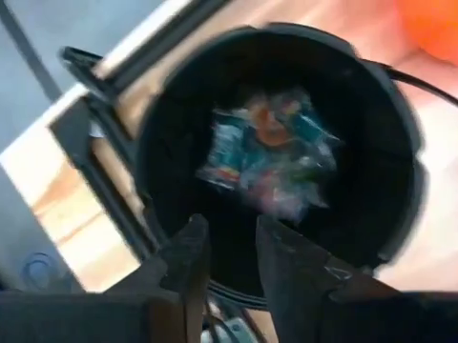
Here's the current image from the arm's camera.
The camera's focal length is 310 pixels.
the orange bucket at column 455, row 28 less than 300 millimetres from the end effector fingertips yes
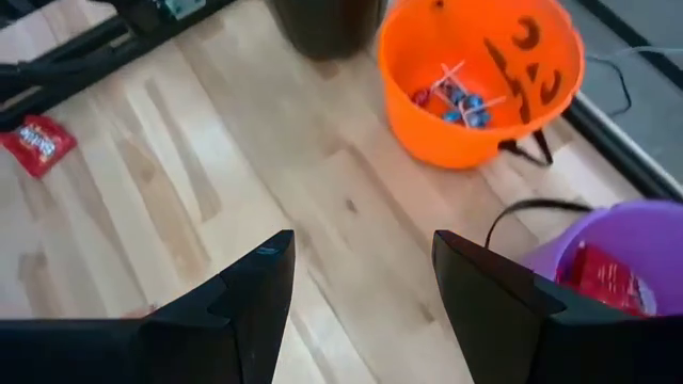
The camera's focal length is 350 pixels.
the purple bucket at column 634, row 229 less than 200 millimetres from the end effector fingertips no
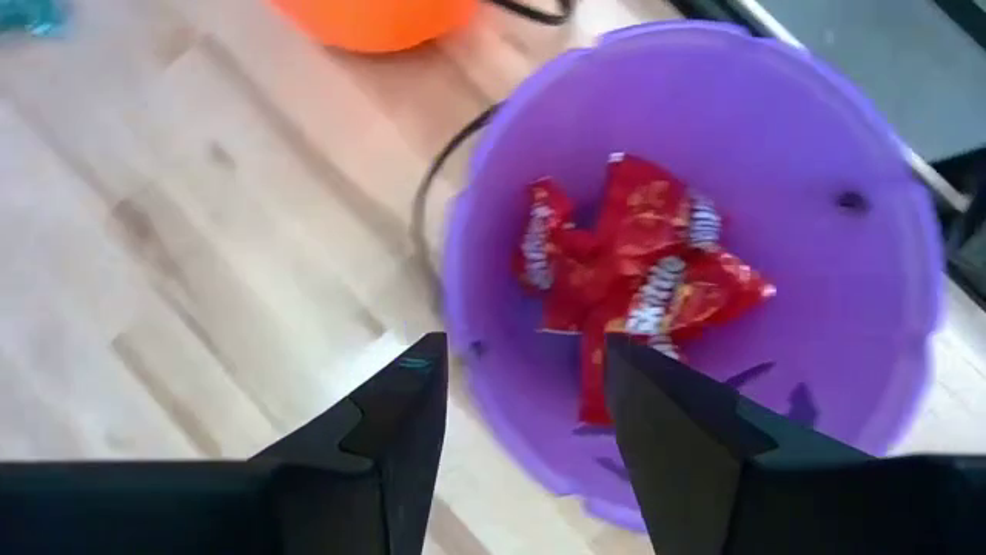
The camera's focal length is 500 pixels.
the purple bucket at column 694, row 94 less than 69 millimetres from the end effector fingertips no
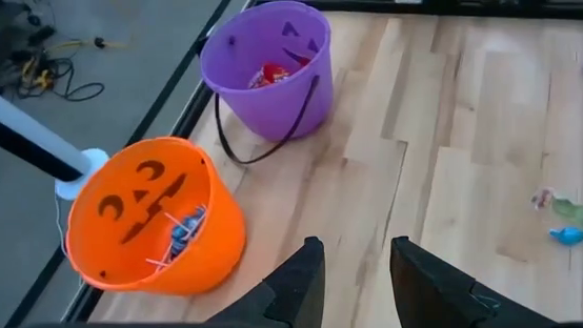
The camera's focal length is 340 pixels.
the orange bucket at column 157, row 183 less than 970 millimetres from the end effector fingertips yes
